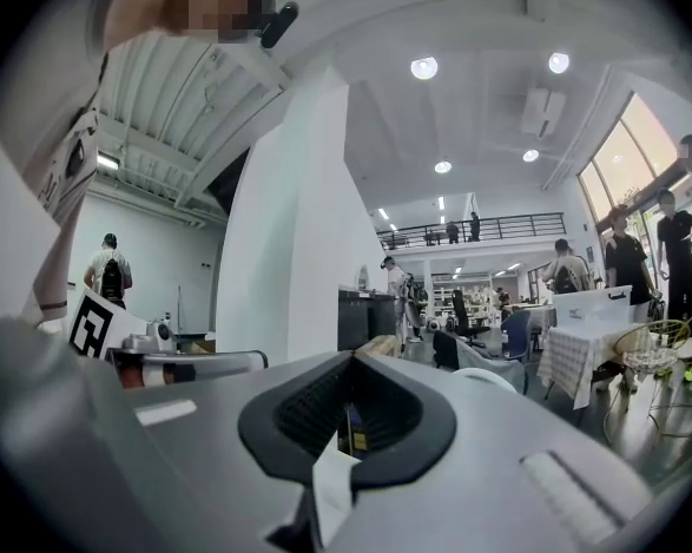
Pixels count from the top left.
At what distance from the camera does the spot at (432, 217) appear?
approx. 6.882 metres
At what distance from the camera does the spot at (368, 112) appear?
approx. 3.799 metres
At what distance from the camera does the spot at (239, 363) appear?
approx. 0.118 metres
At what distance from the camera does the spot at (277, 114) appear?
approx. 1.063 metres
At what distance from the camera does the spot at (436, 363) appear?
approx. 0.918 metres
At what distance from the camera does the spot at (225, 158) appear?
approx. 1.496 metres
